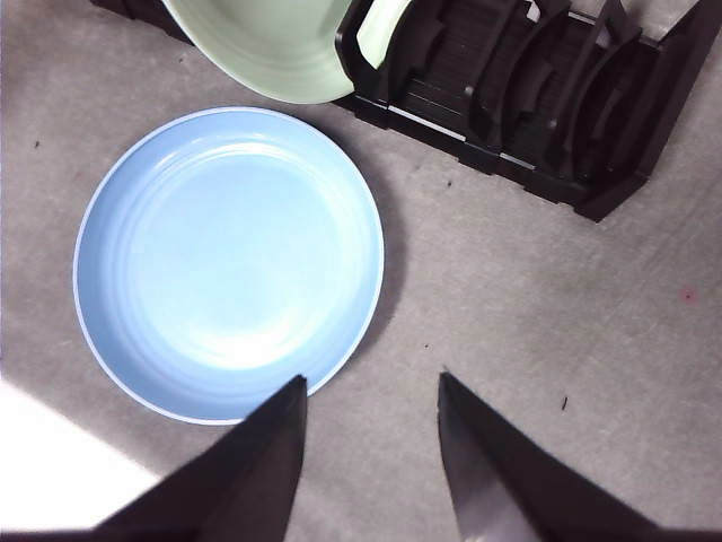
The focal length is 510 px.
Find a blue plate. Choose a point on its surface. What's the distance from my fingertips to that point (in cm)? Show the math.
Where the fingertips would meet: at (374, 391), depth ≈ 12.3 cm
Blue plate: at (226, 260), depth ≈ 34.2 cm
Forward = object depth − fingertip depth = 34.2 − 12.3 = 21.9 cm
Right of the fingertips ≈ -9.8 cm
Down from the fingertips ≈ -3.6 cm
Distance = √(forward² + right² + down²) = √(21.9² + (-9.8)² + (-3.6)²) = 24.3 cm
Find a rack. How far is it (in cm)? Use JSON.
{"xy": [531, 102], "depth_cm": 32.3}
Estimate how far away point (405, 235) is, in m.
0.334
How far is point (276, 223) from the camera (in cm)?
34.3
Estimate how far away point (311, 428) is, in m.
0.322
